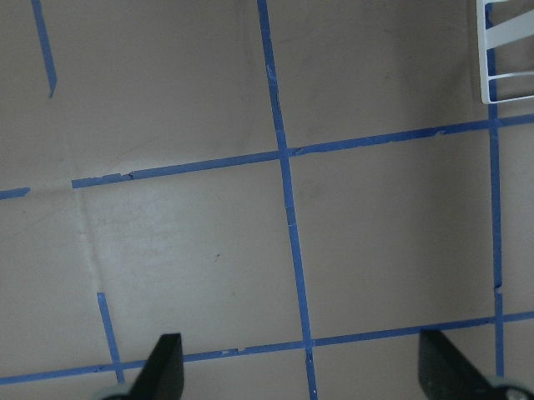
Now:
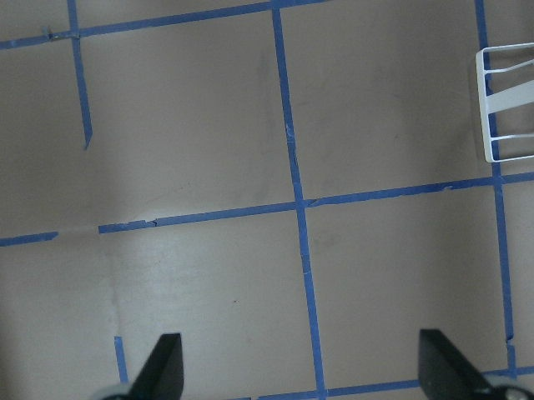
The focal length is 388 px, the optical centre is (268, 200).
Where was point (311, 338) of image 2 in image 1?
[297, 290]
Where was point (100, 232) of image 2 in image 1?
[74, 186]
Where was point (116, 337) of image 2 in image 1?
[99, 294]
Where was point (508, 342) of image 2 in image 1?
[496, 290]
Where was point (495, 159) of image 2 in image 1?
[492, 100]
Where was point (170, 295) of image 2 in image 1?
[151, 250]
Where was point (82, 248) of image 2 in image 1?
[56, 204]
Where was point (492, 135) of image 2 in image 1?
[490, 73]
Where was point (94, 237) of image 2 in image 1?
[68, 192]
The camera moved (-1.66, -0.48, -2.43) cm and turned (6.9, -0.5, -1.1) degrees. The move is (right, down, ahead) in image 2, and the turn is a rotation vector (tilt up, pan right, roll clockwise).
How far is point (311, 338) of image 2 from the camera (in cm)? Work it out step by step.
Same point in image 1: (297, 290)
Lens distortion: small
Without the rotation = (297, 290) rotated by (-6.9, 0.5, 1.1) degrees = (299, 342)
Shift in x = 299 − 311 = -12 px
Pixels from centre = 299 − 268 = 31 px
Depth = (focal length × move right − pixels from centre × move ahead) / shift = (388 × (-1.66) − 31 × (-2.43)) / (-12) = (-644.08 − (-75.33)) / (-12) = -568.75 / (-12) = 47.4 cm
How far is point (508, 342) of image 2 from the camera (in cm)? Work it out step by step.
Same point in image 1: (496, 290)
Lens distortion: small
Without the rotation = (496, 290) rotated by (-6.9, 0.5, 1.1) degrees = (507, 346)
Shift in y = 346 − 342 = 4 px, too small to triangulate
Depth by eye ≈ 47.7 cm
